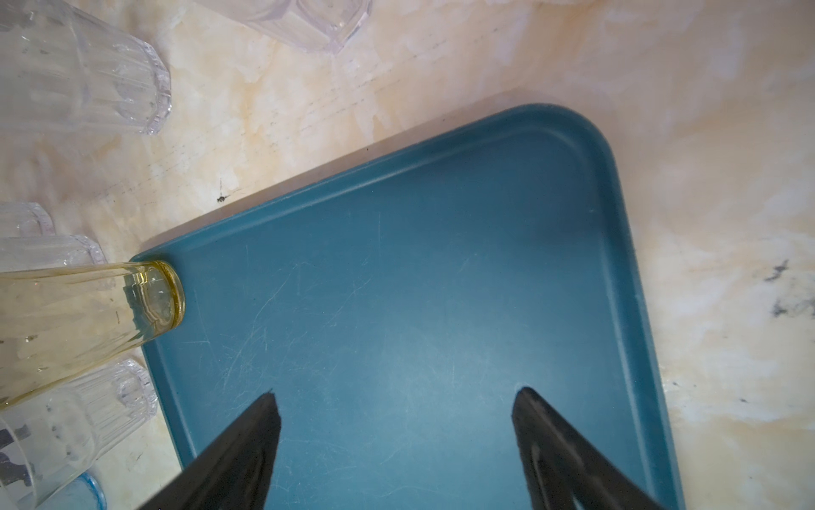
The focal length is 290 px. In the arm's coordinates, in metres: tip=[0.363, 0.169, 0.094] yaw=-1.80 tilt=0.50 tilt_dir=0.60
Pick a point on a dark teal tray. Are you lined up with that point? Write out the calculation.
Dark teal tray: at (434, 282)
Going straight down, the gripper lands at: (450, 321)
Gap right in the picture ≈ -0.010 m
Gap up in the picture ≈ 0.021 m
Picture right, in the arm's axes = (cos(yaw), sin(yaw)) = (cos(-1.80), sin(-1.80)) = (-0.227, -0.974)
Picture up, in the arm's axes = (-sin(yaw), cos(yaw)) = (0.974, -0.227)
Move = gap right × picture right + gap up × picture up = -0.010 × (-0.227, -0.974) + 0.021 × (0.974, -0.227) = (0.023, 0.005) m
Target = tip + move = (0.363, 0.169) + (0.023, 0.005) = (0.386, 0.174) m
Distance to move = √(0.023² + 0.005²) = 0.024 m
Lined up (within 0.02 m)? 0.024 ≥ 0.02, so no
